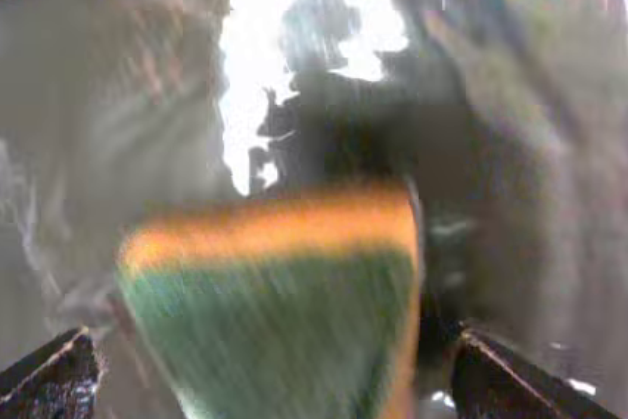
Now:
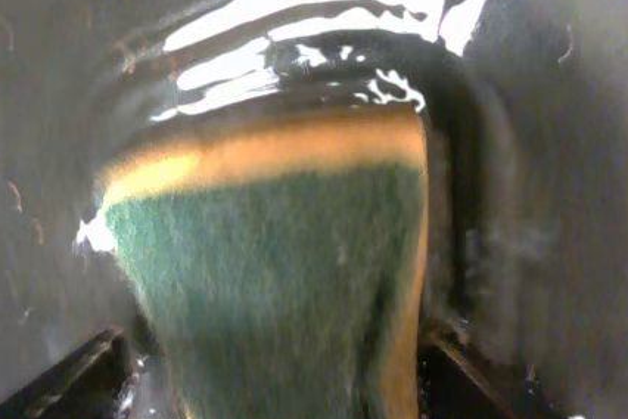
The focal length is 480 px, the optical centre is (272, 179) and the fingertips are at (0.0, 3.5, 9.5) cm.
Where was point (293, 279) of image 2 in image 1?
[297, 356]
